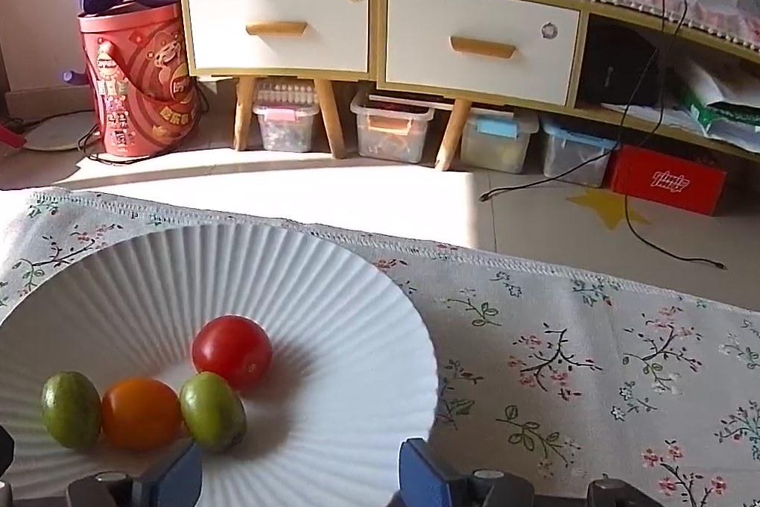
the orange fruit depth	23.0 centimetres.
the orange fruit physical width	3.5 centimetres.
the white ribbed plate at x=378, y=300–the red tomato at x=232, y=353 distance	7.4 centimetres.
depth reading for the floral cloth	27.4 centimetres.
